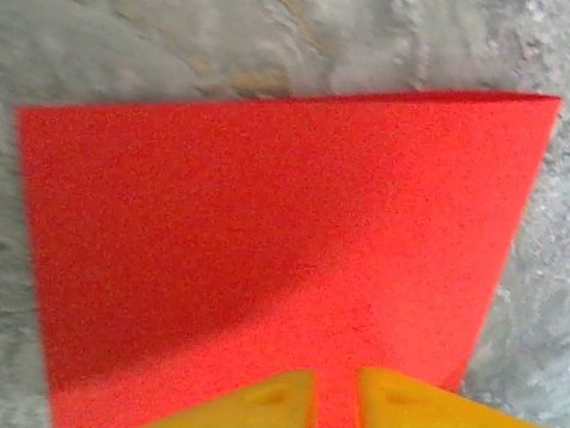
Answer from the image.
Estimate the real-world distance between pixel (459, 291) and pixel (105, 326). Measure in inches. Close to 3.1 in.
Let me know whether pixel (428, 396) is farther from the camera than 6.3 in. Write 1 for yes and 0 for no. 0
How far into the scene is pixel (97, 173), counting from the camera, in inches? About 3.0 in.
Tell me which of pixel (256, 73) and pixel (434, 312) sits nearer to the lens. That would be pixel (256, 73).
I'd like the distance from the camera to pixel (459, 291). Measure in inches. The depth is 5.1 in.
